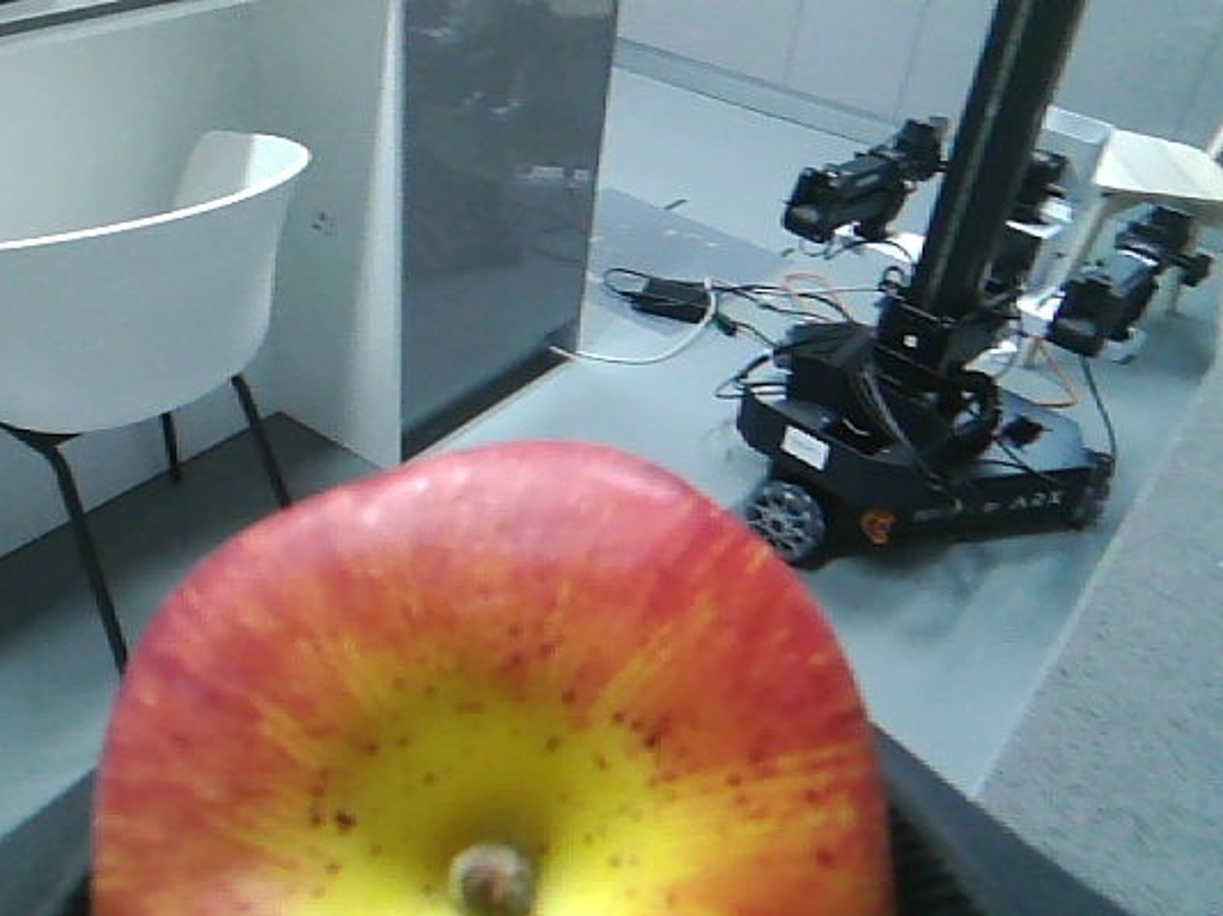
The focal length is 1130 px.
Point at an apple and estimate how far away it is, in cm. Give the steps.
Pixel: (492, 804)
Endpoints: (99, 772), (877, 772)
Size in pixels = 877 - 99 = 778 px
Physical size ≈ 6.0 cm
Depth = focal length × physical size / size in pixels = 1130 × 6.0 / 778 = 8.7 cm
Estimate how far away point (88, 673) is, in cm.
172.5
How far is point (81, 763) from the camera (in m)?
1.596
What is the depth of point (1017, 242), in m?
2.045
